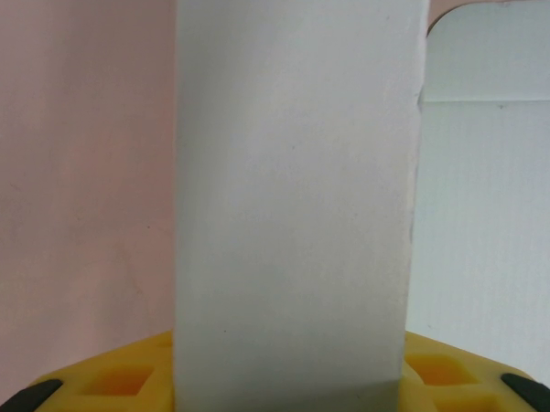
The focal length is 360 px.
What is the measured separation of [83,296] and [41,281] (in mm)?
23

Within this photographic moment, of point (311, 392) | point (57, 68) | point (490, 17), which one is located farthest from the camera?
point (57, 68)

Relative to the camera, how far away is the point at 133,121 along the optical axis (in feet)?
0.527

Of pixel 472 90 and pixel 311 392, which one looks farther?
pixel 472 90

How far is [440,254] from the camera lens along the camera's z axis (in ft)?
0.488

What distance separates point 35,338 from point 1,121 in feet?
0.349

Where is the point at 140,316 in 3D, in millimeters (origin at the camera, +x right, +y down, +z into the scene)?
(-63, 52, 168)

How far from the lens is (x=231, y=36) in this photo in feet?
0.180

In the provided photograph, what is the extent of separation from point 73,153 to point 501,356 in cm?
20.8

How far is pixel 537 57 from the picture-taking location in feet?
0.454

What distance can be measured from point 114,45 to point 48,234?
0.094m

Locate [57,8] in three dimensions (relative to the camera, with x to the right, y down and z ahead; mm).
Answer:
(-99, -89, 161)

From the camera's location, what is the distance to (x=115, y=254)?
0.167 meters

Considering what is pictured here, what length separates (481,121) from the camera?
0.468 ft

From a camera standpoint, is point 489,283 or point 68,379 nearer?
point 68,379

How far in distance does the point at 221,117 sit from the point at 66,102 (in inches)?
5.65

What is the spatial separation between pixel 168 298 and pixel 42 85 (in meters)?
0.115

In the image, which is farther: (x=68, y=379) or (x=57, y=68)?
(x=57, y=68)

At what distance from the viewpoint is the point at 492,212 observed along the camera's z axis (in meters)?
0.145

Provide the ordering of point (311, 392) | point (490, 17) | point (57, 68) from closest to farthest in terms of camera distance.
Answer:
1. point (311, 392)
2. point (490, 17)
3. point (57, 68)

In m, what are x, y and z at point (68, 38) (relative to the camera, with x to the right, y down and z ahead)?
(-0.094, -0.076, 0.161)

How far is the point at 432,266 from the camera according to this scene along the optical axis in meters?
0.150

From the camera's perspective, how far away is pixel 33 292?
0.571ft
